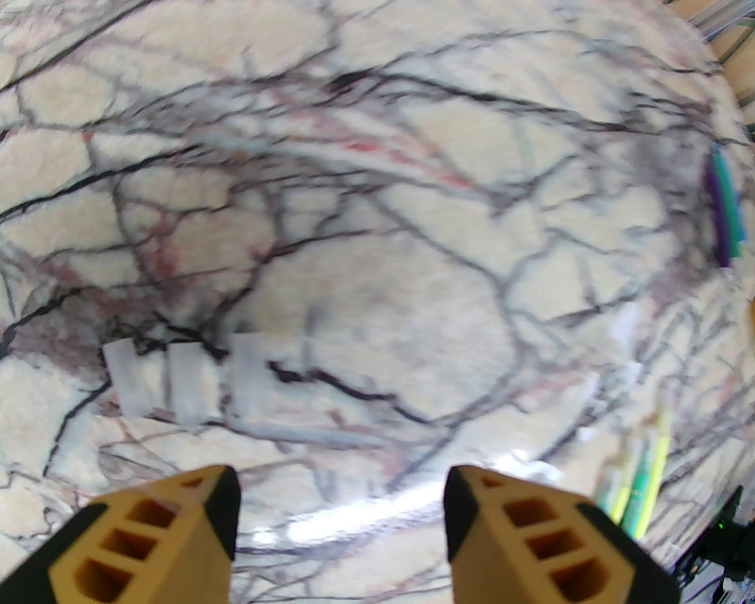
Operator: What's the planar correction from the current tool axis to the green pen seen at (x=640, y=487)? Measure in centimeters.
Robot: right: 23 centimeters, then down: 13 centimeters
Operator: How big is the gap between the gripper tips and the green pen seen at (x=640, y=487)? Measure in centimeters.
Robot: 27 centimeters
